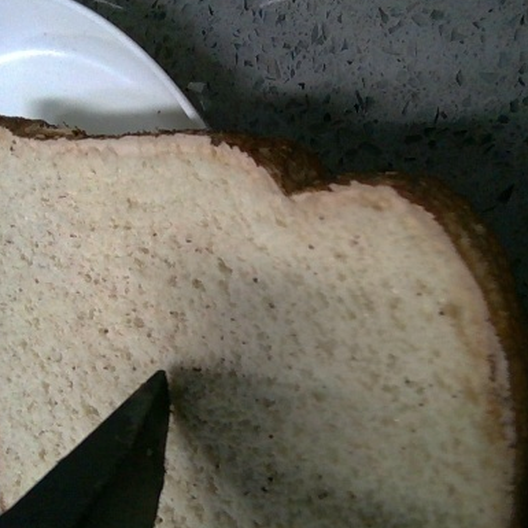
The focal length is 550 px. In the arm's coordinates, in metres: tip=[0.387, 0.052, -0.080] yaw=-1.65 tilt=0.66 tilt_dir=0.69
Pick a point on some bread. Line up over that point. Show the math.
Bread: at (331, 324)
Where the gripper would land: (317, 385)
Error right in the picture ≈ 0.010 m
Error up in the picture ≈ 0.015 m
Picture right, in the arm's axes = (cos(yaw), sin(yaw)) = (cos(-1.65), sin(-1.65)) = (-0.079, -0.997)
Picture up, in the arm's axes = (-sin(yaw), cos(yaw)) = (0.997, -0.079)
Move = error right × picture right + error up × picture up = 0.010 × (-0.079, -0.997) + 0.015 × (0.997, -0.079) = (0.014, -0.011) m
Target = tip + move = (0.387, 0.052) + (0.014, -0.011) = (0.401, 0.041) m
Distance to move = √(0.014² + (-0.011)²) = 0.018 m
Already lined up (within 0.02 m)? 0.018 < 0.02, so yes
